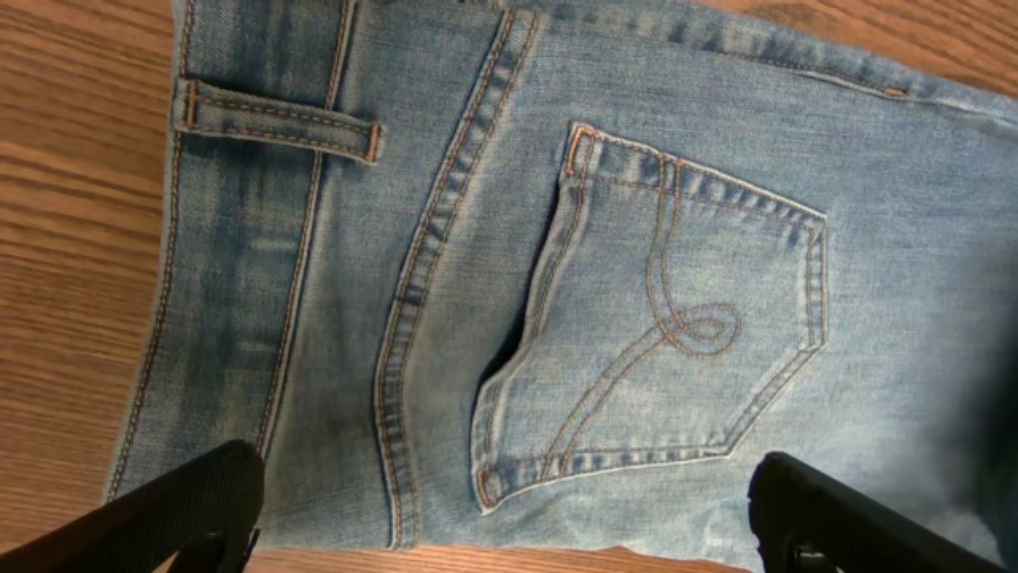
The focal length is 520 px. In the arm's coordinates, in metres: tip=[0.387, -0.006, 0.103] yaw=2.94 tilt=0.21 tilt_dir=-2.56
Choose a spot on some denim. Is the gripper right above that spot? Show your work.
Denim: at (589, 244)
Where the gripper would land: (470, 311)
Gap right in the picture ~ 0.040 m
Gap up in the picture ~ 0.023 m
Picture right, in the arm's axes = (cos(yaw), sin(yaw)) = (cos(2.94), sin(2.94)) = (-0.980, 0.200)
Picture up, in the arm's axes = (-sin(yaw), cos(yaw)) = (-0.200, -0.980)
Move = gap right * picture right + gap up * picture up = 0.040 * (-0.980, 0.200) + 0.023 * (-0.200, -0.980) = (-0.044, -0.015) m
Target = tip + move = (0.387, -0.006) + (-0.044, -0.015) = (0.343, -0.021) m
Distance to move = sqrt((-0.044)**2 + (-0.015)**2) = 0.046 m
Lined up (within 0.02 m)? 0.046 >= 0.02, so no
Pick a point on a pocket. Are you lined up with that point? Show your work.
Pocket: at (676, 323)
Where the gripper would land: (470, 311)
Gap right in the picture ~ 0.082 m
Gap up in the picture ~ -0.014 m
Picture right, in the arm's axes = (cos(yaw), sin(yaw)) = (cos(2.94), sin(2.94)) = (-0.980, 0.200)
Picture up, in the arm's axes = (-sin(yaw), cos(yaw)) = (-0.200, -0.980)
Move = gap right * picture right + gap up * picture up = 0.082 * (-0.980, 0.200) + (-0.014) * (-0.200, -0.980) = (-0.078, 0.030) m
Target = tip + move = (0.387, -0.006) + (-0.078, 0.030) = (0.309, 0.024) m
Distance to move = sqrt((-0.078)**2 + 0.030**2) = 0.084 m
Lined up (within 0.02 m)? 0.084 >= 0.02, so no
